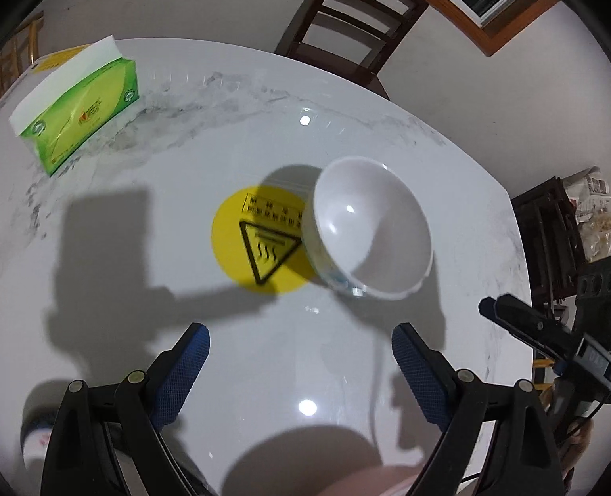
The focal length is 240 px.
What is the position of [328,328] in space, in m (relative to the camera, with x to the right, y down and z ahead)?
(0.019, 0.069, 0.201)

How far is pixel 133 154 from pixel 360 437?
0.346 metres

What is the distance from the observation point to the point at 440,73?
0.729m

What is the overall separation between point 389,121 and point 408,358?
15.14 inches

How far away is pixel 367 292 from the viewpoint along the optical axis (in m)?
0.156

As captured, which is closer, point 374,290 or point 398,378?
point 374,290

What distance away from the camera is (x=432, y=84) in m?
0.796

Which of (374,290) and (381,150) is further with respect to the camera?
(381,150)

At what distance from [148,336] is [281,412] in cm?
11.8

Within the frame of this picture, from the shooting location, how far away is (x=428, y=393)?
6.8cm

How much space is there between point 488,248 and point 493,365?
0.707 ft

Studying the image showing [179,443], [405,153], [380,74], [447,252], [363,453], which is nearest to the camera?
[179,443]

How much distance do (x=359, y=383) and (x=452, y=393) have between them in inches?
6.13

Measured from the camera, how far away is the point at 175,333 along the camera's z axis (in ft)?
0.501

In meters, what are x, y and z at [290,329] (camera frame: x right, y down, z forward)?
(-0.012, 0.065, 0.188)

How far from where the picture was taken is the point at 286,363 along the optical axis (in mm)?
178

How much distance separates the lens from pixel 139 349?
0.137 meters

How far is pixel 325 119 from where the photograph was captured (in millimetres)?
290

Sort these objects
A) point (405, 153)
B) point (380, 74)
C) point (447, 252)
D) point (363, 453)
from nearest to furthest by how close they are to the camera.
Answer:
1. point (363, 453)
2. point (447, 252)
3. point (405, 153)
4. point (380, 74)

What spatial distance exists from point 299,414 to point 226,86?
361mm

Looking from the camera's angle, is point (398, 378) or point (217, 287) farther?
point (398, 378)

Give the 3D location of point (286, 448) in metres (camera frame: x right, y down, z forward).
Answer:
(-0.015, 0.164, 0.151)

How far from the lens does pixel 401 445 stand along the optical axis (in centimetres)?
18.6
